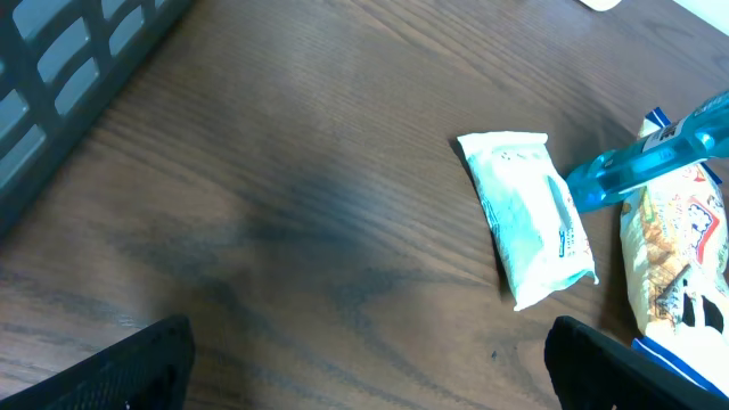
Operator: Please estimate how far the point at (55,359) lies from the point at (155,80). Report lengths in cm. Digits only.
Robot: 14.4
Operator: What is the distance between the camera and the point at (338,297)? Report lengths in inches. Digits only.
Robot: 8.0
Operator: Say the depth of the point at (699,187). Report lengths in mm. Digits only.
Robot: 326
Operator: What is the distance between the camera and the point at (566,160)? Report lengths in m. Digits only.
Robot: 0.320
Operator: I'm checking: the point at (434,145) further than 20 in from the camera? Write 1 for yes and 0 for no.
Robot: 0
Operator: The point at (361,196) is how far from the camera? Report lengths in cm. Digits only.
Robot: 23.1
